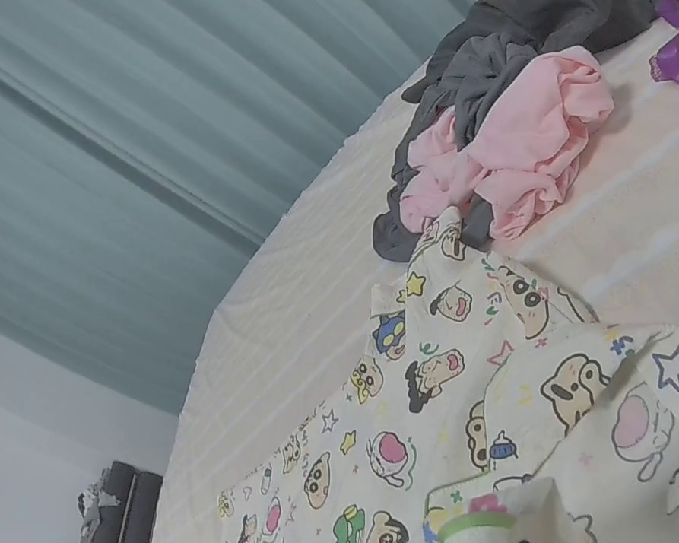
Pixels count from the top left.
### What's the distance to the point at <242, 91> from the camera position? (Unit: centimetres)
150.1 centimetres.

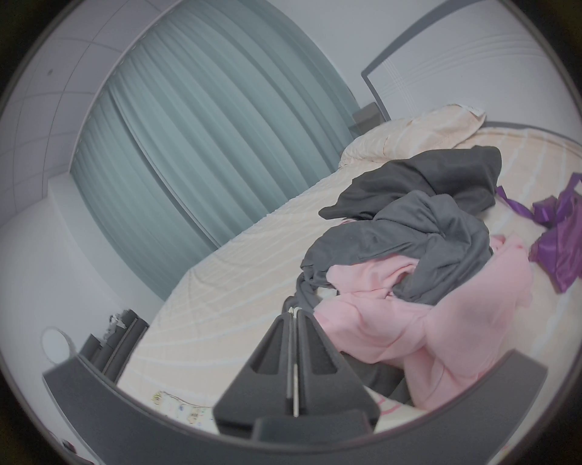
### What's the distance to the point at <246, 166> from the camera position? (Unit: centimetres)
116.6 centimetres.

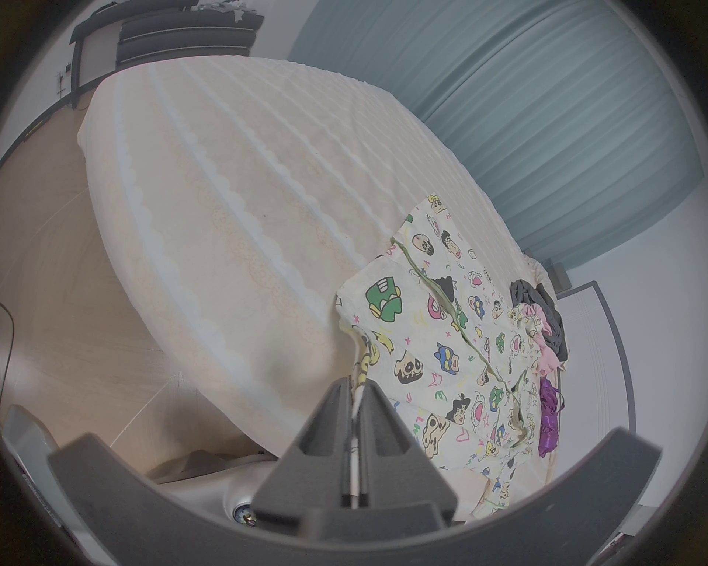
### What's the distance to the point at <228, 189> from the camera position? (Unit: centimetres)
15.0 centimetres.

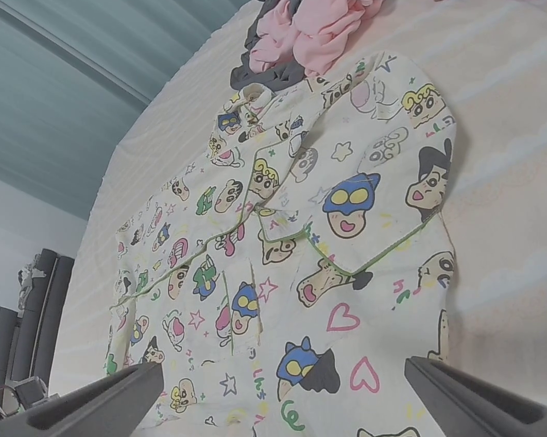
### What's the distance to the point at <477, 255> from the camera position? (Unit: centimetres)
14.2 centimetres.

